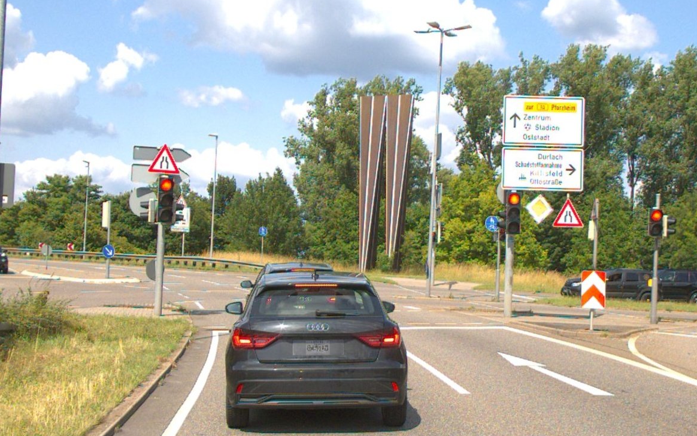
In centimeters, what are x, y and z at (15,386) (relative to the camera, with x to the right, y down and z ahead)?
(-345, 167, 996)

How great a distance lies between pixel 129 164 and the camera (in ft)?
81.0

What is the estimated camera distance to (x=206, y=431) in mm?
8744

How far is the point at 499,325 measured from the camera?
22.3 m

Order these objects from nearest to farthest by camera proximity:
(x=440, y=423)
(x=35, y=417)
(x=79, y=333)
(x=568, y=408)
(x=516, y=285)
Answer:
(x=35, y=417), (x=440, y=423), (x=568, y=408), (x=79, y=333), (x=516, y=285)

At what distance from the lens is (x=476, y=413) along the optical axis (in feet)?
32.1

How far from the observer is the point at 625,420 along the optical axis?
380 inches

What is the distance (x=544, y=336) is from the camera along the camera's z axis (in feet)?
64.1

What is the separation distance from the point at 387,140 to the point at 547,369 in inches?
2150

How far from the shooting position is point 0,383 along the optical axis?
9924mm

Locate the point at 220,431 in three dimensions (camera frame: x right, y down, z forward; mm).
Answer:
(-1168, 1861, 8773)

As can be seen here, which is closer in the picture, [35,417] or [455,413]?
[35,417]

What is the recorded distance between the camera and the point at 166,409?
33.0 ft

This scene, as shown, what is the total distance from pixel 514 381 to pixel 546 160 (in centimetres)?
1499

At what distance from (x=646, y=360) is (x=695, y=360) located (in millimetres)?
933

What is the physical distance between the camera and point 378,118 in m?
68.3

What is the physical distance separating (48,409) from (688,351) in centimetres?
1255

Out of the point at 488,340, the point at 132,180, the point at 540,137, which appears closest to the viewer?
the point at 488,340

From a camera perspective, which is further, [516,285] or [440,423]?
[516,285]

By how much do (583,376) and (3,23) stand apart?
9383 millimetres

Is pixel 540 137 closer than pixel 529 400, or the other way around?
pixel 529 400

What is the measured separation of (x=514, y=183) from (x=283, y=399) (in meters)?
19.0

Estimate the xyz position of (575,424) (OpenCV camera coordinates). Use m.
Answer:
(2.20, 1.91, 9.32)
